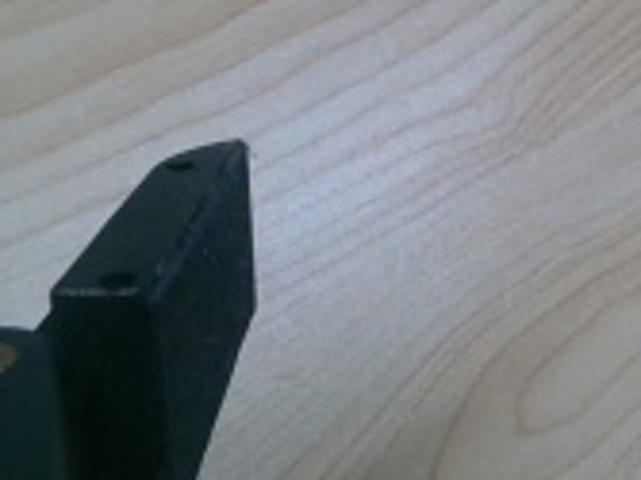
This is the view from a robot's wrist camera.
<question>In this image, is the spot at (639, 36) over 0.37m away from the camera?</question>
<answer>nope</answer>
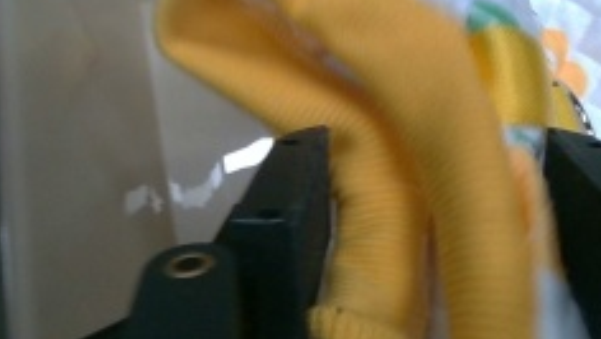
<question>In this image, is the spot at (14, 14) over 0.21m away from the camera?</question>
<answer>nope</answer>
